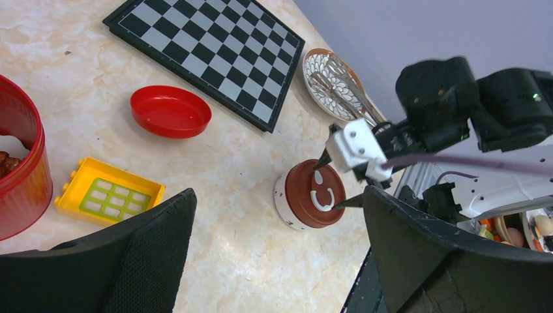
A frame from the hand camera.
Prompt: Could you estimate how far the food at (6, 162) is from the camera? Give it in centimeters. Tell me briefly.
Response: About 24.9 centimetres from the camera.

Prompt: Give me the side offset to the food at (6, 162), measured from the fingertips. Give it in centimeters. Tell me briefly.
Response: About 24.5 centimetres to the left, I think.

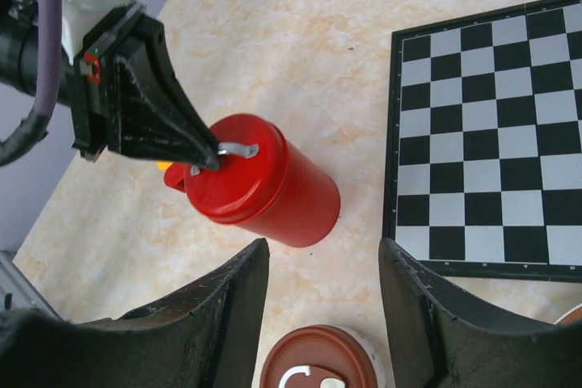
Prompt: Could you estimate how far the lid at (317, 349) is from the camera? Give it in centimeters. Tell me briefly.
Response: About 33.3 centimetres from the camera.

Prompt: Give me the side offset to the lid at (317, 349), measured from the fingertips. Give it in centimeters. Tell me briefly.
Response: About 1.1 centimetres to the left, I think.

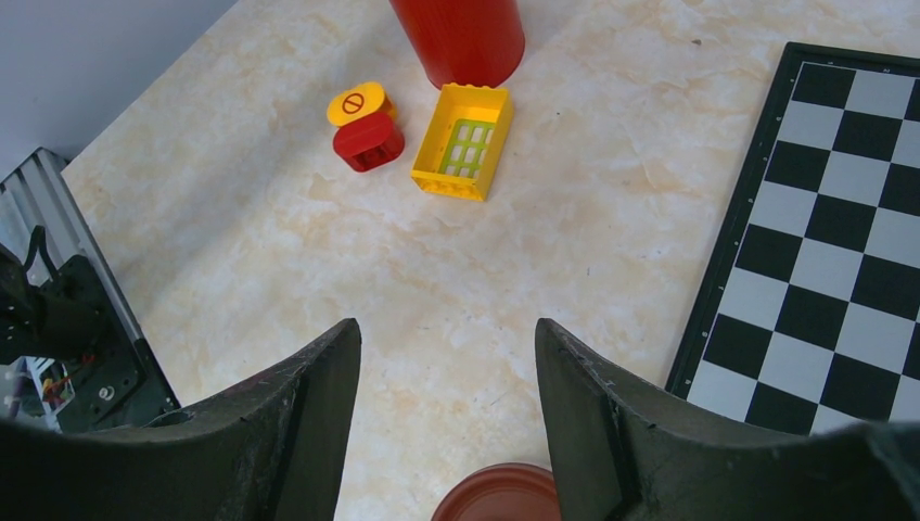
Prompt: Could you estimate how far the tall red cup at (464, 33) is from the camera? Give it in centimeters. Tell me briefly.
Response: About 39.0 centimetres from the camera.

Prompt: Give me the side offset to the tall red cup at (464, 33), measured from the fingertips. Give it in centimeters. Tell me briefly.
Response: About 0.9 centimetres to the right, I think.

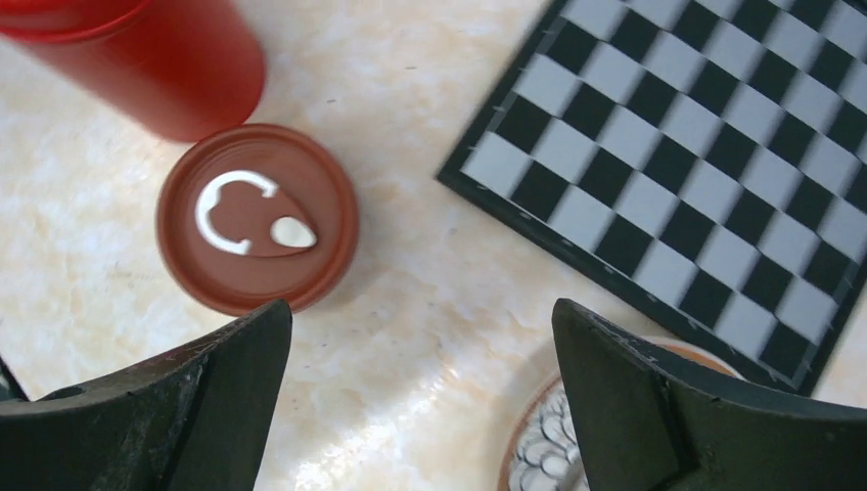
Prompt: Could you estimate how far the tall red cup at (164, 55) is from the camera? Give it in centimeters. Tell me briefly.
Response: About 21.8 centimetres from the camera.

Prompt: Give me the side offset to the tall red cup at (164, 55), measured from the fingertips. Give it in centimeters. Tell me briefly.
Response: About 13.0 centimetres to the left, I think.

